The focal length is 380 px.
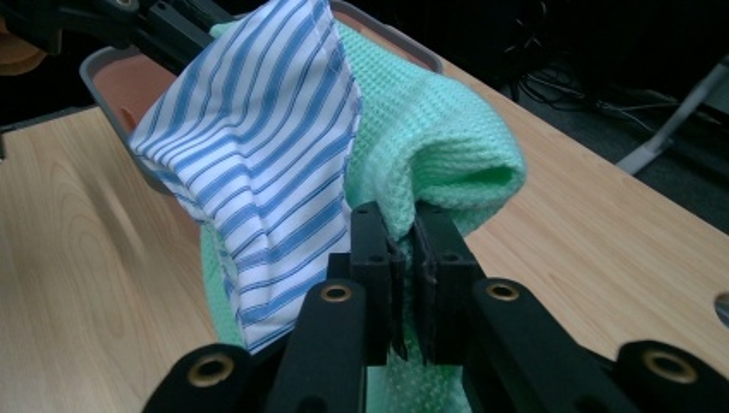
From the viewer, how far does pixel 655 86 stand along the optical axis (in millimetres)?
1681

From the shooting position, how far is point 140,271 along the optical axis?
0.288m

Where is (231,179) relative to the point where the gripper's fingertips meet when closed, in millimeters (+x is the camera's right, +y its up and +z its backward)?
(-55, 16, -19)

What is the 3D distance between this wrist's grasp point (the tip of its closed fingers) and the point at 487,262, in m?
0.231

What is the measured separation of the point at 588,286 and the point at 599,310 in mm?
22

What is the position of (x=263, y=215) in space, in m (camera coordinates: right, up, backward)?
(-0.029, -0.003, -0.109)

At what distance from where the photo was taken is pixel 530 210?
1.186 ft

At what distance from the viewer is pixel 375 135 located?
106mm

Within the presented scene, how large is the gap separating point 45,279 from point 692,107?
1.796 meters

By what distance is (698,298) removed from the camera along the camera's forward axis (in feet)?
1.025

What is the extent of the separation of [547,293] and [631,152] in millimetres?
1557

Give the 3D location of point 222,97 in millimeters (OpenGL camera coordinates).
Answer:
(-47, 37, -125)

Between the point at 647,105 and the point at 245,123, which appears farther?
the point at 647,105

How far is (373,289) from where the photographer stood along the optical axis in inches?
2.91

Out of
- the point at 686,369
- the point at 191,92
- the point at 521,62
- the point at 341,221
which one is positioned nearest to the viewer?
the point at 686,369

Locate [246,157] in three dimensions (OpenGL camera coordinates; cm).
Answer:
(-4.1, 1.7, -13.0)

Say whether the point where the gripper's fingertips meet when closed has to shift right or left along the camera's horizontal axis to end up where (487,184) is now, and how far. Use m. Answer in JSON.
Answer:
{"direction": "right", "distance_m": 0.023}

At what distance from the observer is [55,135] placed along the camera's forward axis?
1.239 feet

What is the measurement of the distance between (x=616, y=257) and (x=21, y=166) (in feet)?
1.817

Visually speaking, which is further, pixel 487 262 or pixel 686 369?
pixel 487 262

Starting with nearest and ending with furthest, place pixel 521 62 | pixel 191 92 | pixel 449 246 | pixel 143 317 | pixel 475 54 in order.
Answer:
pixel 449 246
pixel 191 92
pixel 143 317
pixel 475 54
pixel 521 62

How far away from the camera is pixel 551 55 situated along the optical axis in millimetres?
1882

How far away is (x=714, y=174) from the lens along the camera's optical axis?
57.19 inches

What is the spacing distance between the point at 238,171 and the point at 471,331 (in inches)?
3.82

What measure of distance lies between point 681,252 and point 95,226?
522 mm

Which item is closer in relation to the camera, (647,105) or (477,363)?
(477,363)

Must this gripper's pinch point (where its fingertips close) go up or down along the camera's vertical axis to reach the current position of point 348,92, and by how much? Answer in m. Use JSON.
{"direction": "up", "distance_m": 0.039}
